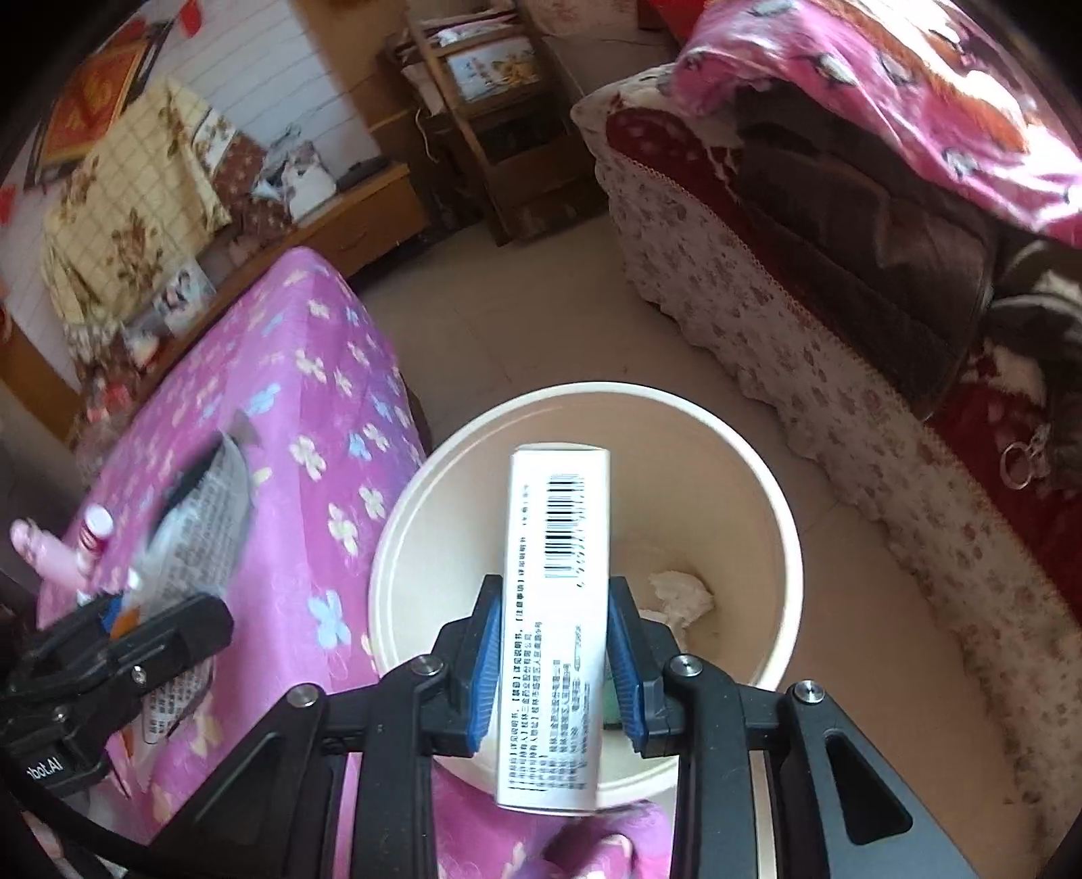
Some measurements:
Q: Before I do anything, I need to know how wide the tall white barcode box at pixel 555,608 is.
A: Around 2.5 cm
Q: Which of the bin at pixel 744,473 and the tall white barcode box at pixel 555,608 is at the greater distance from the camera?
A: The bin
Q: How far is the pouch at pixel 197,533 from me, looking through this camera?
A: Around 21.6 cm
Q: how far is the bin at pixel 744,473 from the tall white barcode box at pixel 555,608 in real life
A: Around 17.1 cm
